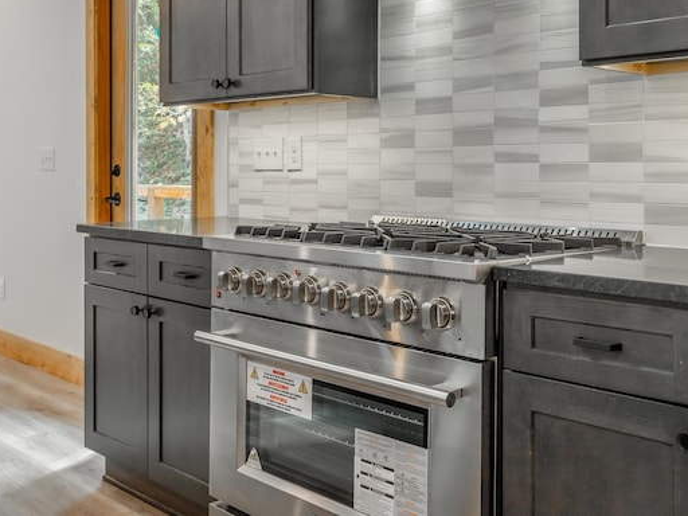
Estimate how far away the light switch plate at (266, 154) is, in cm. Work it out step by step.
Endpoints: (268, 137), (268, 171)
Actual size ≈ 12.8 cm
Size in pixels = 171 - 137 = 34 px
Focal length ≈ 830 px
Distance = focal length × actual size / size in pixels = 830 × 12.8 / 34 = 312.5 cm
